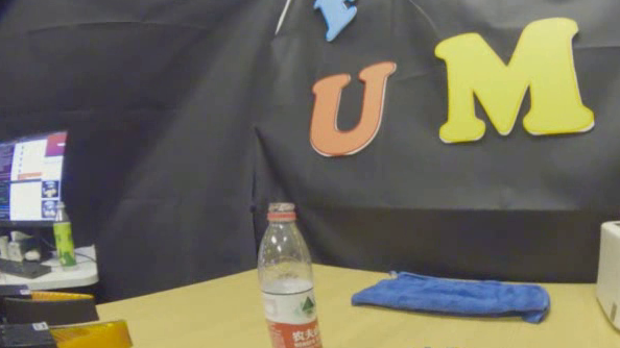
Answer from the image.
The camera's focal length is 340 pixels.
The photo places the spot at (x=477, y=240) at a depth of 633 millimetres.
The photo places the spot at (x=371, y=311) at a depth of 546 millimetres.
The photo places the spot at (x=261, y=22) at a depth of 1397 millimetres.
